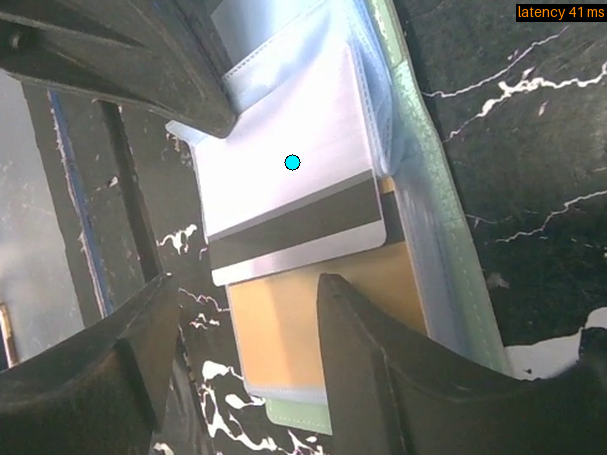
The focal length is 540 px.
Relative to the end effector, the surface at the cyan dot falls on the right.
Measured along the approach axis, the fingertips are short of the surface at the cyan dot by 1.3 inches.
